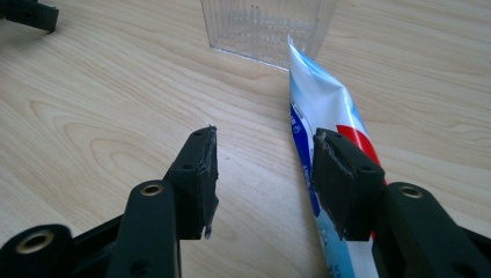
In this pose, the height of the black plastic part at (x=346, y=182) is 0.075 metres.
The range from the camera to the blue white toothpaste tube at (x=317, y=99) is 0.160 metres.
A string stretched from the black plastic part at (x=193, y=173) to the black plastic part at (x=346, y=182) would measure 0.054 metres.
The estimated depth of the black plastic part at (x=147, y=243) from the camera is 0.062 metres.
